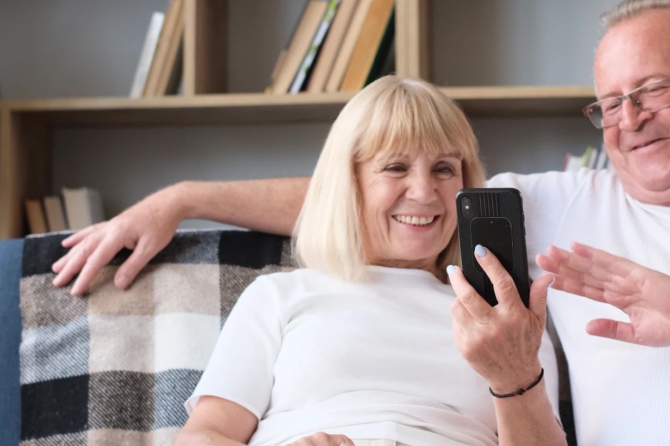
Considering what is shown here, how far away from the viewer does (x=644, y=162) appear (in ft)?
4.96

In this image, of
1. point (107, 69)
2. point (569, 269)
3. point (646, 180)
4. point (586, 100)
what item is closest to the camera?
point (569, 269)

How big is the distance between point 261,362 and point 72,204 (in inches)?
50.4

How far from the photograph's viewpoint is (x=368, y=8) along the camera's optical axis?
2.29m

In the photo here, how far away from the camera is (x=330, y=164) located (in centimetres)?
148

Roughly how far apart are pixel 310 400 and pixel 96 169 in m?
1.51

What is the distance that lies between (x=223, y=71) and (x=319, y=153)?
0.36 m

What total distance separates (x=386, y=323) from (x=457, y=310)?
0.78ft

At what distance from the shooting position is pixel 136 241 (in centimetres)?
159

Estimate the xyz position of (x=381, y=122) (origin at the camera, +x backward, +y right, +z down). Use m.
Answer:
(-1.43, 0.07, -0.16)

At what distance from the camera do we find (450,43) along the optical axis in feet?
8.26

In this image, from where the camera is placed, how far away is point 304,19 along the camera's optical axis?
7.73ft

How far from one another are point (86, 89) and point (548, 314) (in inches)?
64.1

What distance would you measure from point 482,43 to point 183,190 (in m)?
1.21

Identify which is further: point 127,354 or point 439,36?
point 439,36

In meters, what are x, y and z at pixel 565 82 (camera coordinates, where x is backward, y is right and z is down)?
(-2.47, 0.64, -0.39)

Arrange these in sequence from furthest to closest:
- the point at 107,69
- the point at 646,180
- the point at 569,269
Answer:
the point at 107,69, the point at 646,180, the point at 569,269

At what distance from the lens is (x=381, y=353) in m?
1.34

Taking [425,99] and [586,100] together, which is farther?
[586,100]

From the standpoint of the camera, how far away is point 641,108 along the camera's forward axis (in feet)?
4.99

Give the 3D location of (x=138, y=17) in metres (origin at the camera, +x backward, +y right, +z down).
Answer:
(-2.62, -0.57, -0.60)

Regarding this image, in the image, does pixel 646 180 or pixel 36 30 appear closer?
pixel 646 180

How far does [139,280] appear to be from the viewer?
1.61 metres
